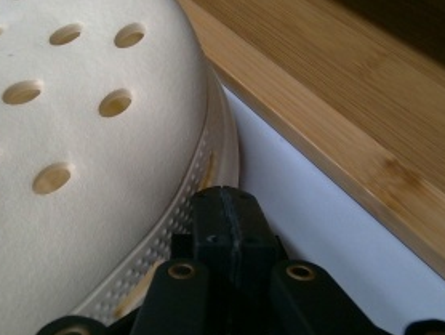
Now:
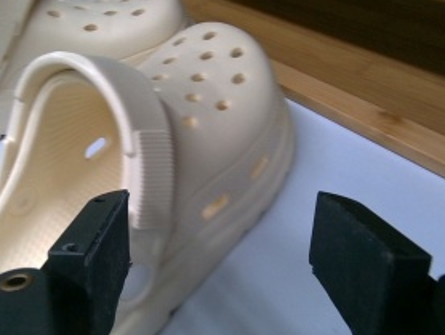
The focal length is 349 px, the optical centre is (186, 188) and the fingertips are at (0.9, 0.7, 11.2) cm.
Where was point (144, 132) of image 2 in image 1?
out of view
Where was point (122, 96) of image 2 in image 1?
out of view
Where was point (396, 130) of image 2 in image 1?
[407, 203]
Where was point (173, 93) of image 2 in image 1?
out of view
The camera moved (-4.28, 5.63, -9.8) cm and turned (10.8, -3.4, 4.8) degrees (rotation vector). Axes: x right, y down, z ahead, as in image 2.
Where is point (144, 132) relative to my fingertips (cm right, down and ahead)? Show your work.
Same point in image 1: out of view, so can't triangulate
Depth ≈ 12.6 cm
Right of the camera = (x - centre x) * depth / focal length = (144 - 186) * 12.6 / 349 = -1.5 cm
Down from the camera = (y - centre y) * depth / focal length = (132 - 188) * 12.6 / 349 = -2.0 cm
Offset = (right, down, depth) - fingertips = (-1.5, -2.0, 12.6) - (0.9, 0.7, 11.2) = (-2.4, -2.7, 1.4) cm
Is that point where the fingertips would close? no
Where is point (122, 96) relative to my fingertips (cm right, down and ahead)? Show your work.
Same point in image 1: out of view, so can't triangulate
Depth ≈ 12.7 cm
Right of the camera = (x - centre x) * depth / focal length = (122 - 186) * 12.7 / 349 = -2.3 cm
Down from the camera = (y - centre y) * depth / focal length = (96 - 188) * 12.7 / 349 = -3.3 cm
Offset = (right, down, depth) - fingertips = (-2.3, -3.3, 12.7) - (0.9, 0.7, 11.2) = (-3.2, -4.0, 1.5) cm
Is that point where the fingertips would close? no
